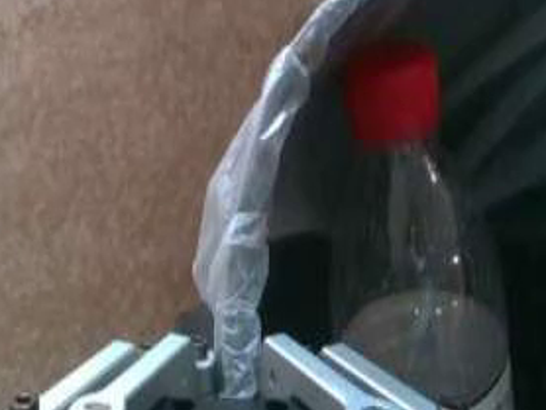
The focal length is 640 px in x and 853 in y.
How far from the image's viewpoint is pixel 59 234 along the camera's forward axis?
0.459 metres

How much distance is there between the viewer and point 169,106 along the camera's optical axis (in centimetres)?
51.0

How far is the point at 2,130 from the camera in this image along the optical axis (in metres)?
0.470

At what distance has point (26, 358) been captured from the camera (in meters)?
0.434

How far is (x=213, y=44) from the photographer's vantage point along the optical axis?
21.01 inches

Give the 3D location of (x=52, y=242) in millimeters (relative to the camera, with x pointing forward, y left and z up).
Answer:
(457, 162, -21)

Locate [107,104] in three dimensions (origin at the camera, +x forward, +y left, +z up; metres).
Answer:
(0.494, 0.132, 0.059)

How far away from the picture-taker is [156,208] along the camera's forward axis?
48.3cm

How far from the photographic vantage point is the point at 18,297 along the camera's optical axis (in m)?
0.442

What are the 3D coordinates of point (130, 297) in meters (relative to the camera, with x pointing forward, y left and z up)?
(0.462, 0.104, -0.050)

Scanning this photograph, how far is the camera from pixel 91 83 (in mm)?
495

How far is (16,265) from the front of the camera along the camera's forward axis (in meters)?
0.447
